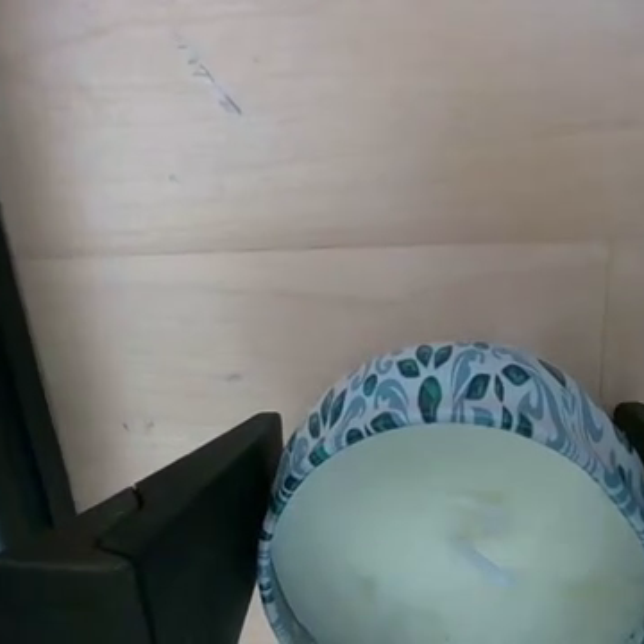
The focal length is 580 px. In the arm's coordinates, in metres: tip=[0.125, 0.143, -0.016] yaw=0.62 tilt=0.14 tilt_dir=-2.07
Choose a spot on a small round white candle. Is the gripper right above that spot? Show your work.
Small round white candle: at (453, 542)
Where the gripper would land: (446, 428)
Error right in the picture ≈ 0.003 m
Error up in the picture ≈ -0.003 m
Picture right, in the arm's axes = (cos(yaw), sin(yaw)) = (cos(0.62), sin(0.62)) = (0.814, 0.581)
Picture up, in the arm's axes = (-sin(yaw), cos(yaw)) = (-0.581, 0.814)
Move = error right · picture right + error up · picture up = 0.003 · (0.814, 0.581) + (-0.003) · (-0.581, 0.814) = (0.004, -0.001) m
Goal = tip + move = (0.125, 0.143) + (0.004, -0.001) = (0.129, 0.142) m
Length of the move = √(0.004² + (-0.001)²) = 0.004 m
Lined up (within 0.02 m)? 0.004 < 0.02, so yes
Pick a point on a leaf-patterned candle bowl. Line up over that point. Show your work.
Leaf-patterned candle bowl: at (482, 385)
Where the gripper would land: (446, 428)
Error right in the picture ≈ 0.005 m
Error up in the picture ≈ 0.023 m
Picture right, in the arm's axes = (cos(yaw), sin(yaw)) = (cos(0.62), sin(0.62)) = (0.814, 0.581)
Picture up, in the arm's axes = (-sin(yaw), cos(yaw)) = (-0.581, 0.814)
Move = error right · picture right + error up · picture up = 0.005 · (0.814, 0.581) + 0.023 · (-0.581, 0.814) = (-0.009, 0.022) m
Goal = tip + move = (0.125, 0.143) + (-0.009, 0.022) = (0.116, 0.165) m
Length of the move = √((-0.009)² + 0.022²) = 0.024 m
Lined up before moving (within 0.02 m)? 0.024 ≥ 0.02, so no
